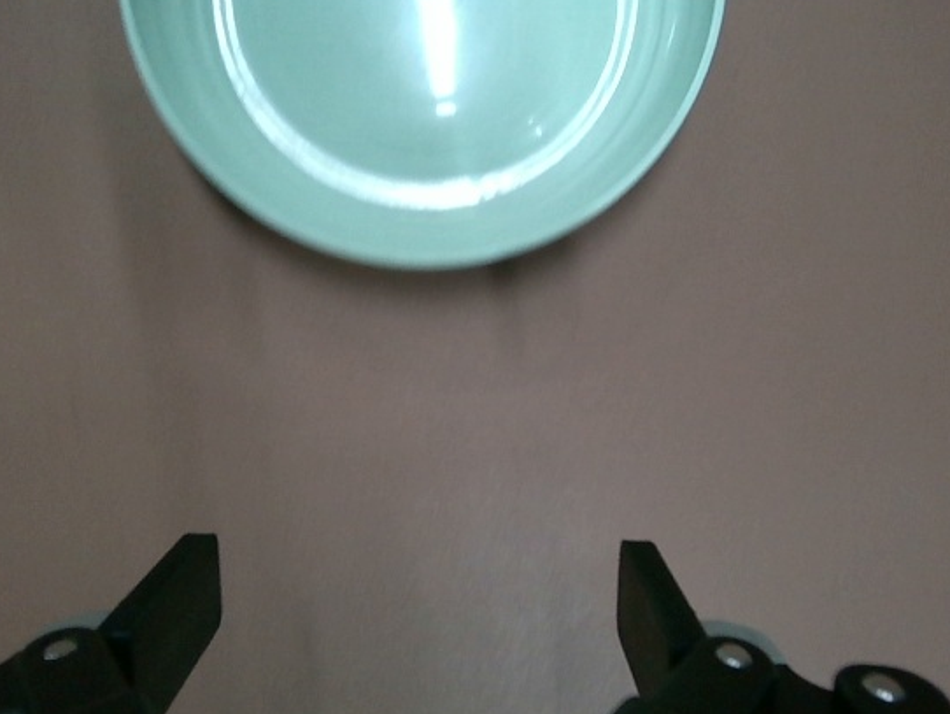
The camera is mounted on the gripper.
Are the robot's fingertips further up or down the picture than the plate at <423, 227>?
down
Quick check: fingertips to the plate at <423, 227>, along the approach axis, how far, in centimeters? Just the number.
7.7
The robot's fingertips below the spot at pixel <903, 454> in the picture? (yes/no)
yes
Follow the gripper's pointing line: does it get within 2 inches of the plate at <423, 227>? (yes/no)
no
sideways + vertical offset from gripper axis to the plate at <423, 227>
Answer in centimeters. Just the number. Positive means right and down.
[-0.3, -8.8]
